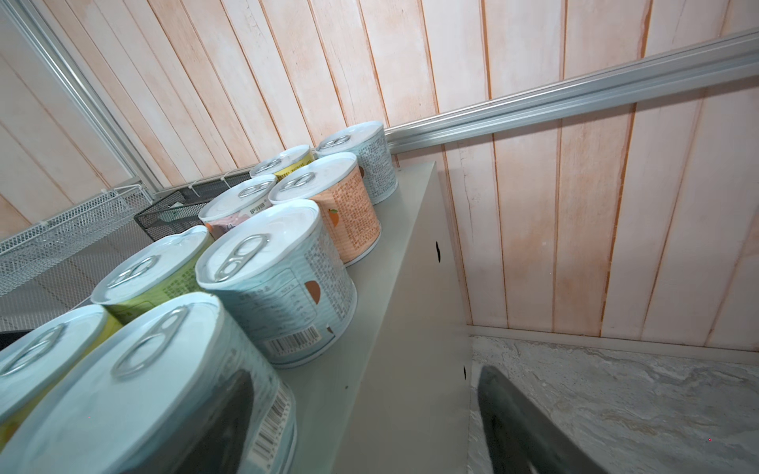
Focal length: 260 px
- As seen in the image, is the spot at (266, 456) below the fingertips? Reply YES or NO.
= YES.
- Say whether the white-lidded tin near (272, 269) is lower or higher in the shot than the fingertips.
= Higher.
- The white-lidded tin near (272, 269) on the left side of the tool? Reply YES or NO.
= YES.
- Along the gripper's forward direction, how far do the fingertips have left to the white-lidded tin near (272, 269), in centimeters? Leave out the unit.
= 4.1
